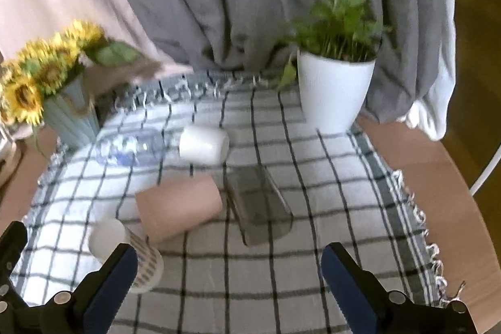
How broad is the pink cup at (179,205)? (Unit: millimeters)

70 millimeters

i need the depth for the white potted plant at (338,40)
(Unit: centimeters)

34.1 centimeters

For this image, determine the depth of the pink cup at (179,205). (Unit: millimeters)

303 millimeters

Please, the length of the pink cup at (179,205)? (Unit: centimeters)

10.5 centimeters

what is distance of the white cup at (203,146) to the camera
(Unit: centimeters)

37.8 centimeters

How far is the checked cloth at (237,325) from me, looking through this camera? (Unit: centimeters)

25.1 centimeters

